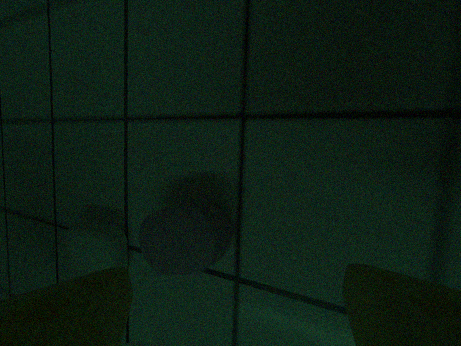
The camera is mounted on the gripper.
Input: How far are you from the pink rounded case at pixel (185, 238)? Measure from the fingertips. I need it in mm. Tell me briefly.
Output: Around 76 millimeters, I'd say.
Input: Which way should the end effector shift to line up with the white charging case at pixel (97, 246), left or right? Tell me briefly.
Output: My answer: left.
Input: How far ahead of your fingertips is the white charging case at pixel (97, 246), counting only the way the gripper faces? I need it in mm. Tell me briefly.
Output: 103 millimeters more.
